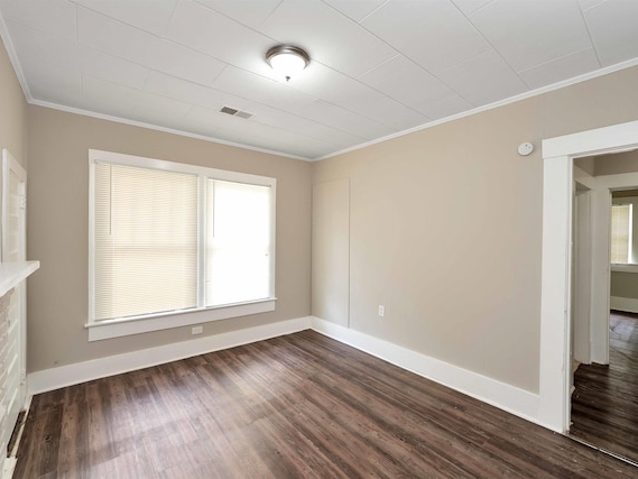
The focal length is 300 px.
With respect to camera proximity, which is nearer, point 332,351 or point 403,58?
point 403,58

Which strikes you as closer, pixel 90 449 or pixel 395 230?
pixel 90 449

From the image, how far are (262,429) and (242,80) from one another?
2.73 meters

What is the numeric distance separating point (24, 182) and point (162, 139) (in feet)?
4.37

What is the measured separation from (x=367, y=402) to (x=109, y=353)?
2.69m

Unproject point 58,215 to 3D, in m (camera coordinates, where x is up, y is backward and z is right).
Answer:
(0.23, -2.83, -2.53)

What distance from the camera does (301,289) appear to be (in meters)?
4.74

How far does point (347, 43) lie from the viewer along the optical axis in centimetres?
188

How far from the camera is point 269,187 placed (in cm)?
434

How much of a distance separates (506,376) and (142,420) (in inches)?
122

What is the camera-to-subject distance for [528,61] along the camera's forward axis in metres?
2.09

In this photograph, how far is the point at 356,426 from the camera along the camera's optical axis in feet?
7.75

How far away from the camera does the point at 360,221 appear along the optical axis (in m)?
4.03

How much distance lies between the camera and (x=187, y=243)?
3623 mm

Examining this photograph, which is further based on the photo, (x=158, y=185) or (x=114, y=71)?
(x=158, y=185)

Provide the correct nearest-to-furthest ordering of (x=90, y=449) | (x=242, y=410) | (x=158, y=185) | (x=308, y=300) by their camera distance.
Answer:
(x=90, y=449) < (x=242, y=410) < (x=158, y=185) < (x=308, y=300)

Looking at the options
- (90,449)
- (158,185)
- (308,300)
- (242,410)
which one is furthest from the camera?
(308,300)

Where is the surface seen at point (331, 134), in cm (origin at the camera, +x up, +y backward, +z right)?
(126, -358, 14)

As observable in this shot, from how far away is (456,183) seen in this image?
303 centimetres

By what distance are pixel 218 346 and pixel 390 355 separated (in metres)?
2.18

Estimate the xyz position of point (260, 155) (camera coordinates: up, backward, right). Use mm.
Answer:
(1198, -4234, -838)

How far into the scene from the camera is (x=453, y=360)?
3029 millimetres

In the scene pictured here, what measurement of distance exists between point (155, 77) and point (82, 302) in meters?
2.29
